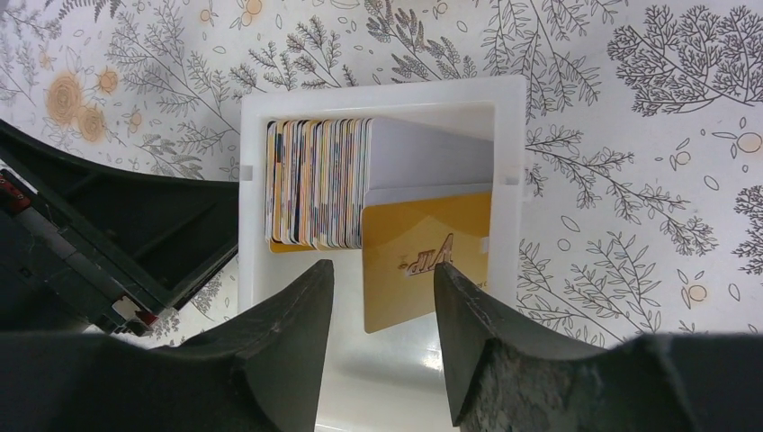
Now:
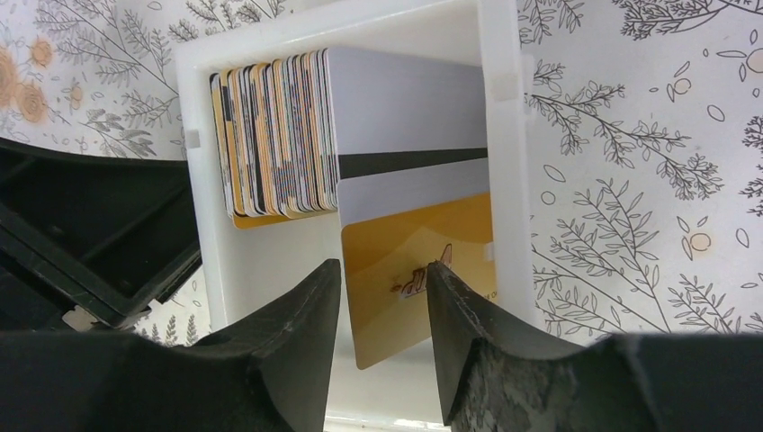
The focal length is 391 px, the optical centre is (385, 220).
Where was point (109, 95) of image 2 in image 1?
[166, 123]
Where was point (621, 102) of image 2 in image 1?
[630, 167]
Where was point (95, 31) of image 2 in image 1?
[161, 66]
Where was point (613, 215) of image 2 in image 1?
[621, 264]
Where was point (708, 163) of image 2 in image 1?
[705, 224]
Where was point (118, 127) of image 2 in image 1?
[171, 151]
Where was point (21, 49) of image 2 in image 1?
[89, 76]
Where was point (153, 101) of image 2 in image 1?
[207, 131]
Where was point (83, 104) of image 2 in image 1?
[140, 129]
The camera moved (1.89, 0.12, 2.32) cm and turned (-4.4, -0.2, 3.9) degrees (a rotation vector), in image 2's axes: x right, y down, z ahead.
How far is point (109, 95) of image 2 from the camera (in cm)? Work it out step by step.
In image 1: (166, 123)
Lens distortion: small
Without the rotation = (166, 123) rotated by (4.4, 0.2, -3.9) degrees = (156, 106)
Parallax in x = 156 - 109 = 47 px
Pixels from centre = 156 - 385 = -229 px
Depth = (focal length · move right - pixels from centre · move ahead) / parallax = (391 · 1.89 - (-229) · 2.32) / 47 = (738.99 - (-531.28)) / 47 = 1270.27 / 47 = 27.0 cm
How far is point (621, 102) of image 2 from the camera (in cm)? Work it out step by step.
In image 1: (630, 167)
Lens distortion: small
Without the rotation = (630, 167) rotated by (4.4, 0.2, -3.9) degrees = (630, 119)
Parallax in y = 119 - 102 = 17 px
Pixels from centre = 119 - 220 = -101 px
Depth = (focal length · move down - pixels from centre · move ahead) / parallax = (391 · 0.12 - (-101) · 2.32) / 17 = (46.92 - (-234.32)) / 17 = 281.24 / 17 = 16.5 cm
